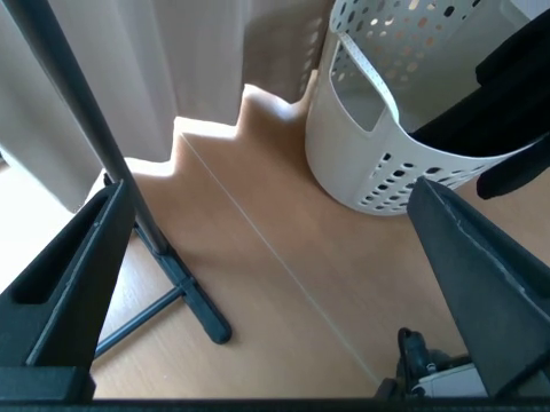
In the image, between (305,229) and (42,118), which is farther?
(305,229)

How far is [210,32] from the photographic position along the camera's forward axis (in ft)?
1.937

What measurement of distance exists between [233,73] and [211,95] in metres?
0.080

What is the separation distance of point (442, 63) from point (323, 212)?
395 mm

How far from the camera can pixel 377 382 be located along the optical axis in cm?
69.3

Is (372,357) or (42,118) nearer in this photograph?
(42,118)

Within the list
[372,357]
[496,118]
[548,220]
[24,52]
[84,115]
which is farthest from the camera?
[548,220]

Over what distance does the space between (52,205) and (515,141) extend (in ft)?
2.693

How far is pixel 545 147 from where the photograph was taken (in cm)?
54.3

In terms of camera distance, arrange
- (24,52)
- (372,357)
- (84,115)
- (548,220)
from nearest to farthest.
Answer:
(84,115) → (24,52) → (372,357) → (548,220)

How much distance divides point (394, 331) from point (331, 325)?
0.400 ft

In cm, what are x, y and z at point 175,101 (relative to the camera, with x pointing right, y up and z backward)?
(-20.7, 21.7, -76.1)

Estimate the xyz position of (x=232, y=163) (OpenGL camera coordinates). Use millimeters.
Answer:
(-98, 96, -830)

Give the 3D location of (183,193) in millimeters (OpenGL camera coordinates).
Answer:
(-196, 26, -785)

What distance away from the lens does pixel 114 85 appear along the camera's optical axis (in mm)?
535

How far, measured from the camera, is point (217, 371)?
65.9 centimetres

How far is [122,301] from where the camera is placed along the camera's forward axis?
68.0 centimetres

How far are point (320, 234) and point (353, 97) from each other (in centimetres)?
33.7

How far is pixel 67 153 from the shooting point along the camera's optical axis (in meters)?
0.599

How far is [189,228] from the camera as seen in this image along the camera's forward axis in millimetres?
756

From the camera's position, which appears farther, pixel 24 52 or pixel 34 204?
pixel 34 204

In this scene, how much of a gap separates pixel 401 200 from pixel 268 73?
15.44 inches

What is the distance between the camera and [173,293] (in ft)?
2.229
